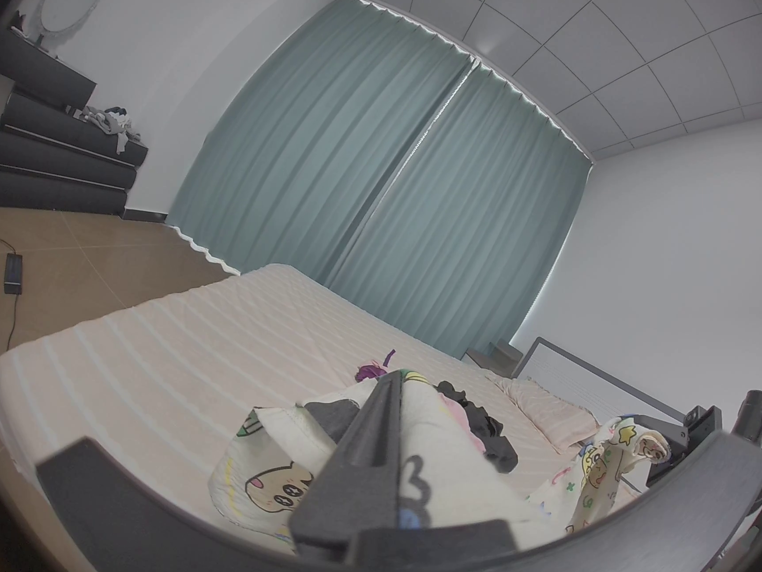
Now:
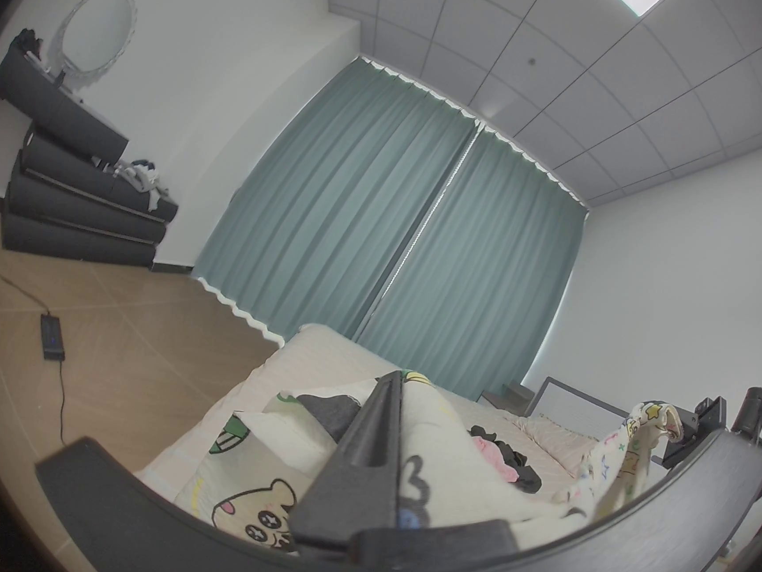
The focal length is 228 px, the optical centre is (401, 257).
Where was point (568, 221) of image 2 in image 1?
[570, 170]
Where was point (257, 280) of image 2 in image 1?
[230, 223]
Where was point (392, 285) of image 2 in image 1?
[369, 225]
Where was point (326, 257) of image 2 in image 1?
[299, 196]
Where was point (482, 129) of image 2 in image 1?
[478, 66]
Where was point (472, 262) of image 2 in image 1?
[460, 204]
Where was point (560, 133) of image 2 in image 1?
[562, 72]
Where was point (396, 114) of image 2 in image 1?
[381, 47]
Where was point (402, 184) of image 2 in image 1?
[384, 118]
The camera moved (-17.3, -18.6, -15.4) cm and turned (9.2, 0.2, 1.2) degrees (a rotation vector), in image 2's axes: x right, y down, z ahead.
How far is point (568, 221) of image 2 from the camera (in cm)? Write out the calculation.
Match in image 1: (570, 170)
Lens distortion: too large to triangulate
Depth ≈ 222.6 cm
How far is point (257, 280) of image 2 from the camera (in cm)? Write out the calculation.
Match in image 1: (230, 223)
Lens distortion: too large to triangulate
Depth ≈ 174.0 cm
